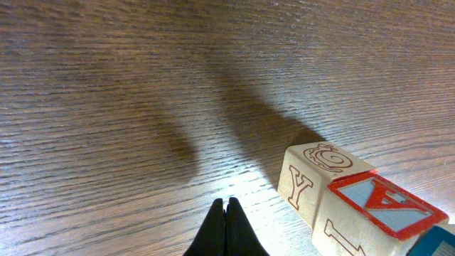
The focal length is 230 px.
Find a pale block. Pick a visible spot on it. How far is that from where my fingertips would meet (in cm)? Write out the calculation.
Where the fingertips would meet: pixel (225, 210), depth ≈ 9.5 cm
Pale block: pixel (318, 163), depth ≈ 10.6 cm
Forward = object depth − fingertip depth = 10.6 − 9.5 = 1.1 cm
Right of the fingertips ≈ 4.3 cm
Down from the fingertips ≈ -1.8 cm
Total distance = √(forward² + right² + down²) = √(1.1² + 4.3² + (-1.8)²) = 4.8 cm
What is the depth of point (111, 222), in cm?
9.6
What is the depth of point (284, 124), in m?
0.11
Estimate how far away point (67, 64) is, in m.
0.07
